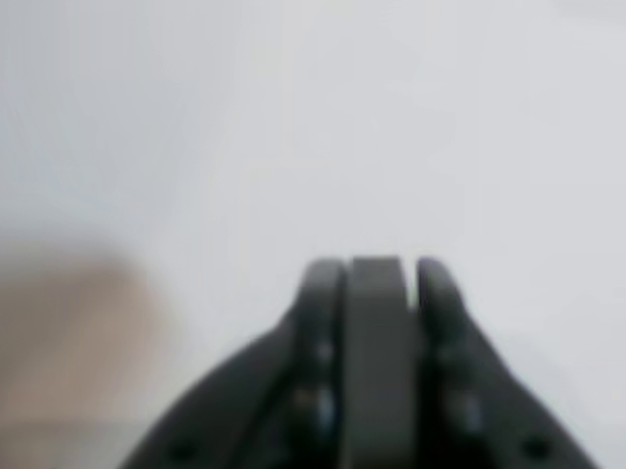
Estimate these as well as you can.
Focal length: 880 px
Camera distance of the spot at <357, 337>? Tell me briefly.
Its depth is about 4.0 inches.

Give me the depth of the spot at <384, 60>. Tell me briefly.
Approximately 6.4 inches.

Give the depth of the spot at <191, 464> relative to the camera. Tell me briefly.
Looks like 3.2 inches.

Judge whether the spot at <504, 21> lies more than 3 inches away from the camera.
Yes

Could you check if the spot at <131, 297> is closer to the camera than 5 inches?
No

